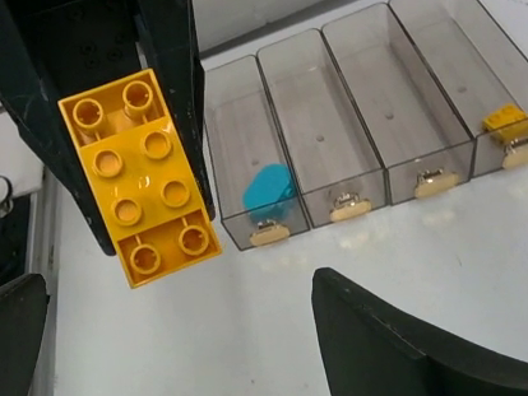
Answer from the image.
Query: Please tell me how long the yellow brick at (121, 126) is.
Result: 64 millimeters or so.
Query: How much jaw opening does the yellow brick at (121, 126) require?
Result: I'd estimate 32 millimeters.
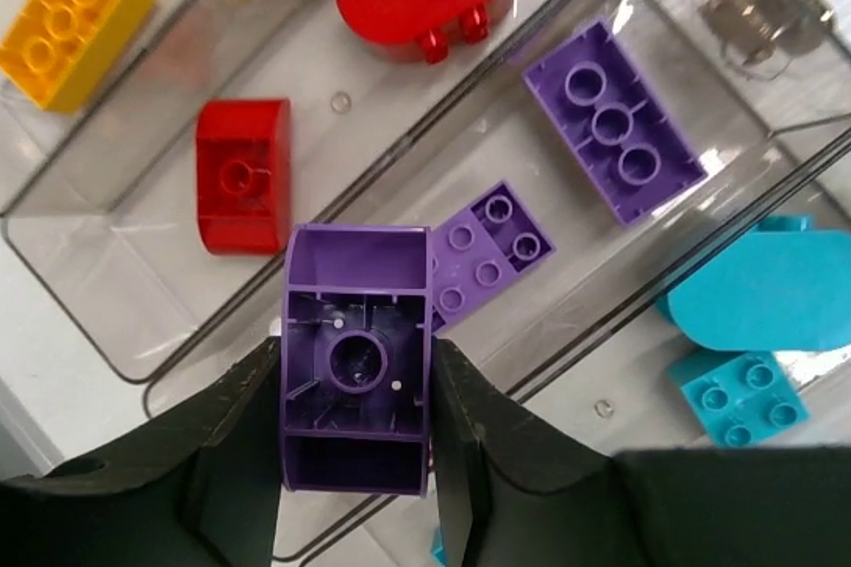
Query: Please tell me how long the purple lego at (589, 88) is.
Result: 63 millimeters or so.
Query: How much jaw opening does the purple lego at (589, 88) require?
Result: I'd estimate 31 millimeters.
